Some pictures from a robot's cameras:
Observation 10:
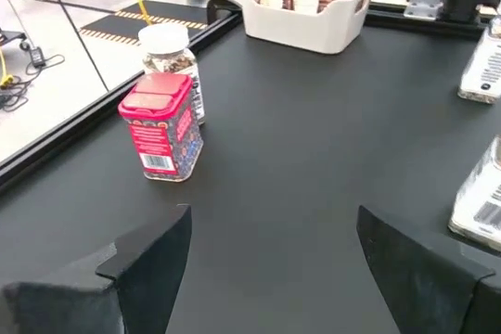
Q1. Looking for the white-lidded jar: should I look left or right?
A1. left

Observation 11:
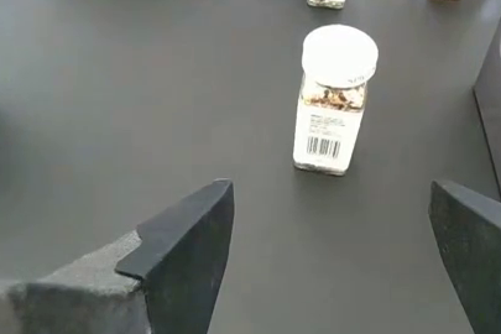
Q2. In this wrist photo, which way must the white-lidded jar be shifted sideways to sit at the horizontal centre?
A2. left

